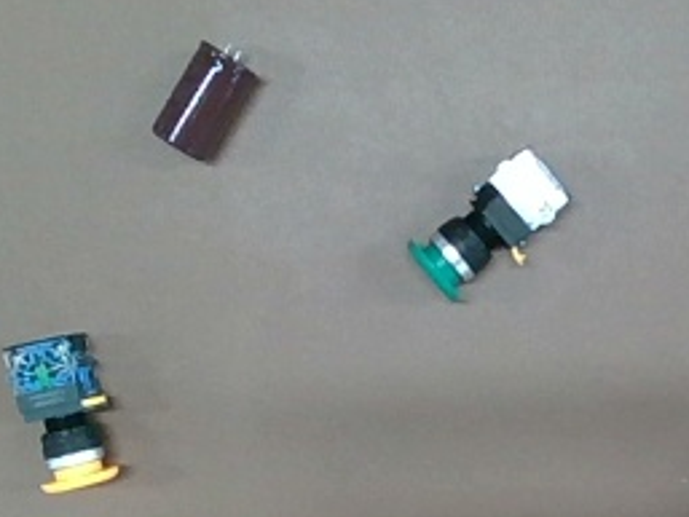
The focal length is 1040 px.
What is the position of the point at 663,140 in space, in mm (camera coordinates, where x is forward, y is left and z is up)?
(519, -160, 59)

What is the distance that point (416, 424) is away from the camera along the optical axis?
0.540m

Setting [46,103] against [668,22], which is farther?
[46,103]

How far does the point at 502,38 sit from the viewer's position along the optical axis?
529mm

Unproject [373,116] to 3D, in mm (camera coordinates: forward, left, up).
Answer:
(539, -16, 70)

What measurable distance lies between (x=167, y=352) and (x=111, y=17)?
171 mm

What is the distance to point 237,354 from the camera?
0.553m

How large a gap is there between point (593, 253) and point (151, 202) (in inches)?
9.00

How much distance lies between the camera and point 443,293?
536 millimetres

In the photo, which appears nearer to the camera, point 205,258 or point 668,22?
point 668,22

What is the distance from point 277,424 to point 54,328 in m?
0.128

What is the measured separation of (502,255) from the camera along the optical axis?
0.531 m

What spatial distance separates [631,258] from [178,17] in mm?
258

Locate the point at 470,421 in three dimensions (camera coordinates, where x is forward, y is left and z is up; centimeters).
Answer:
(53.6, -6.6, -8.6)

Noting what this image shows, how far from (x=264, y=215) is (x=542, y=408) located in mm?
175

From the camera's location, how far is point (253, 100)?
54.7cm

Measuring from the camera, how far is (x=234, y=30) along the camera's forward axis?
54.8cm

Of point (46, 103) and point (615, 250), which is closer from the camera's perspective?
point (615, 250)

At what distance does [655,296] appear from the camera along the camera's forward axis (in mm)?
521

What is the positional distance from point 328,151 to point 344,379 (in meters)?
0.117

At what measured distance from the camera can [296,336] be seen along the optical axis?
0.548m
